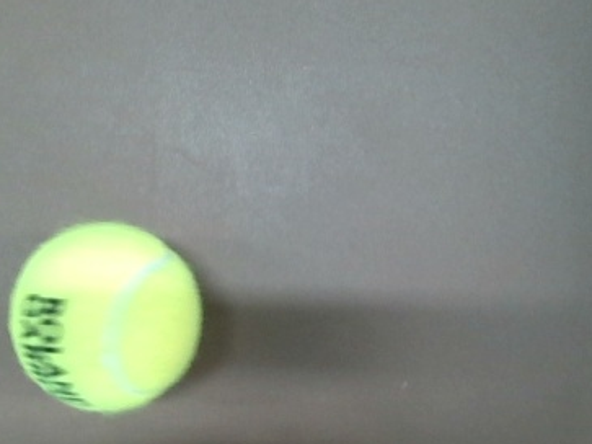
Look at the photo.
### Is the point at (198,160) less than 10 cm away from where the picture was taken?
no

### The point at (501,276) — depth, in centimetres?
26.3 cm

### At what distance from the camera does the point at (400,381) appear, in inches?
10.3 in

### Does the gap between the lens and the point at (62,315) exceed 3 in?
yes

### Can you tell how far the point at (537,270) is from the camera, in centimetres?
26.3 cm

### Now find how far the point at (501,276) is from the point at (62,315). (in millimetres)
172 mm

